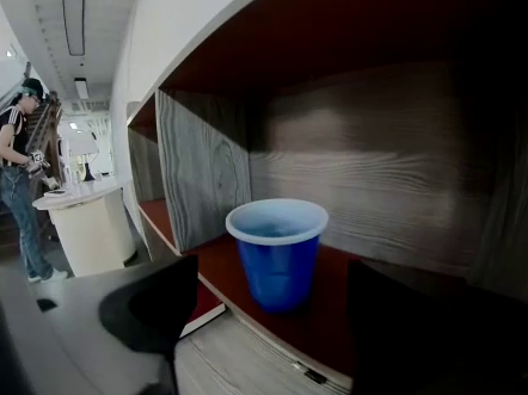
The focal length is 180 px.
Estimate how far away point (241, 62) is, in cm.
14.5
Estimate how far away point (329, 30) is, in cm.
9.8
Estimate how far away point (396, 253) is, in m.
0.16
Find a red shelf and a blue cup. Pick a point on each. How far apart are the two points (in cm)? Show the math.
Red shelf: pixel (330, 308), depth ≈ 12.2 cm
Blue cup: pixel (276, 257), depth ≈ 10.6 cm
Difference across the image ≈ 7.1 cm
Depth difference = 12.2 − 10.6 = 1.6 cm
Distance = √(difference across the image² + depth difference²) = √(7.1² + 1.6²) = 7.3 cm
